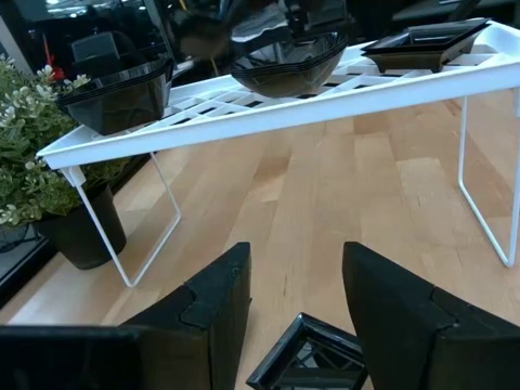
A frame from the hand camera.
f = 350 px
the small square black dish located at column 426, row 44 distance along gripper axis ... 0.156 metres.
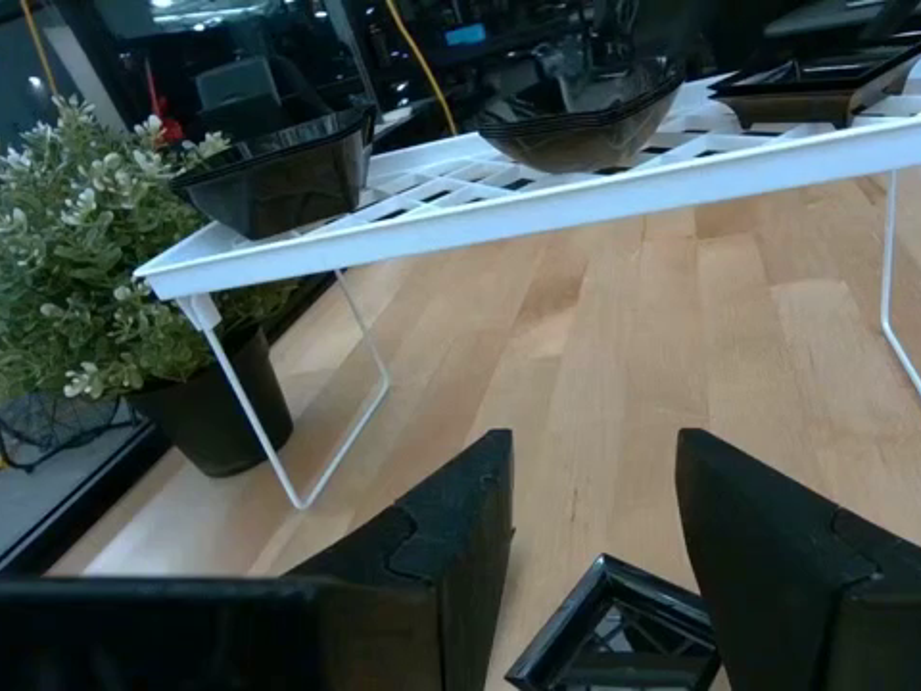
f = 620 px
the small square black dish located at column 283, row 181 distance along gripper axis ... 0.185 metres.
